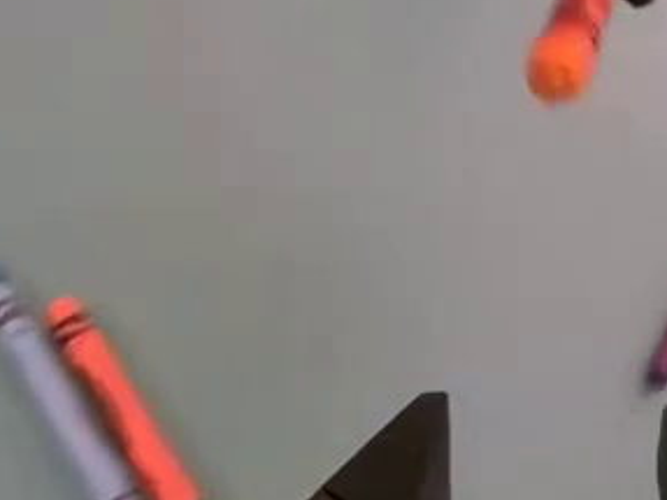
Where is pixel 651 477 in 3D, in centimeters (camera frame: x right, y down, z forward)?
(10.1, 7.3, 22.3)

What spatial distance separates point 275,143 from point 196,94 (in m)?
0.031

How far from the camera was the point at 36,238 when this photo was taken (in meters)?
0.228

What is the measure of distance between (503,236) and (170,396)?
5.09 inches

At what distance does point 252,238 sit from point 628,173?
0.547ft

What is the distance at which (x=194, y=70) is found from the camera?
0.924 feet

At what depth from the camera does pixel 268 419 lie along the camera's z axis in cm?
20.9

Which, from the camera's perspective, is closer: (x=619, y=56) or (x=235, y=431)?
(x=235, y=431)

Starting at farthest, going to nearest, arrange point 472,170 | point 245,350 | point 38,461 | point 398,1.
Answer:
1. point 398,1
2. point 472,170
3. point 245,350
4. point 38,461

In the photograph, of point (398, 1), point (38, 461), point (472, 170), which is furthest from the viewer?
point (398, 1)

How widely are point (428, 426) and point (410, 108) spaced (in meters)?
0.221

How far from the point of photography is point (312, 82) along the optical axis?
0.293 meters

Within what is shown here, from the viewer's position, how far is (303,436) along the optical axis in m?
0.208

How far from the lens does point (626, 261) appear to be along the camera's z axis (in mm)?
279

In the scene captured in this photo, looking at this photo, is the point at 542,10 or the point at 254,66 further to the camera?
the point at 542,10

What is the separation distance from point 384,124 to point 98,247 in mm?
113

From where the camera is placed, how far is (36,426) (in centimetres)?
19.6

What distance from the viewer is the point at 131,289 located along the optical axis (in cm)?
22.5

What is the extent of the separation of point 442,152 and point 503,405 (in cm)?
10.5

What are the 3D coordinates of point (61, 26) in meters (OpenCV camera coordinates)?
(-0.087, -0.073, 0.279)

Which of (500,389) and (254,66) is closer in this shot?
(500,389)

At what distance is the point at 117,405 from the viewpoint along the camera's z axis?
0.197m

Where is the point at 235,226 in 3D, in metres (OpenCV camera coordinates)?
(-0.029, -0.007, 0.246)
